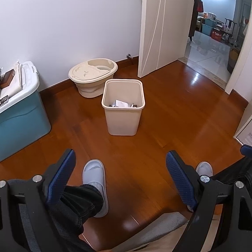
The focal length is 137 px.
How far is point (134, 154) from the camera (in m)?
0.742
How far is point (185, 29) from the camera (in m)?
1.276
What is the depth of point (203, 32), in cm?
321.6
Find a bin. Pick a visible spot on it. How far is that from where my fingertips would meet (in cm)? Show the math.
Where the fingertips would meet: at (117, 149), depth ≈ 13.1 cm
Bin: at (122, 118), depth ≈ 69.6 cm
Forward = object depth - fingertip depth = 69.6 - 13.1 = 56.5 cm
Right of the fingertips ≈ 2.6 cm
Down from the fingertips ≈ -1.5 cm
Total distance = √(forward² + right² + down²) = √(56.5² + 2.6² + (-1.5)²) = 56.6 cm
